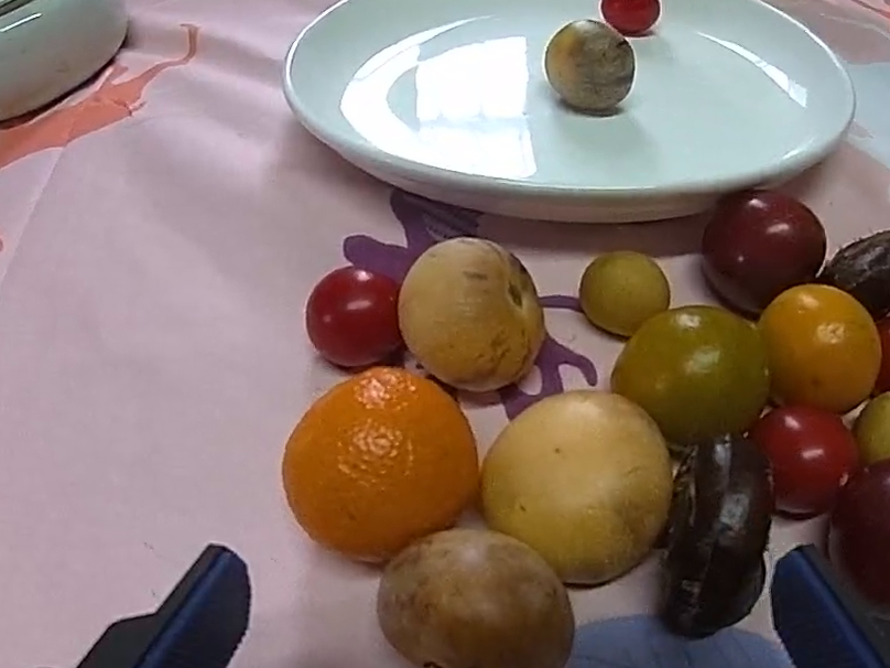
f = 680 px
To fit around the pale yellow fruit located at (467, 300), the fingers should spread 39 millimeters.
The distance separating the white plate located at (419, 75) and the pale yellow fruit located at (467, 300) is roughly 184 millimeters.
From where the picture was taken, the mottled green-brown fruit located at (474, 607) is about 119 millimeters away.
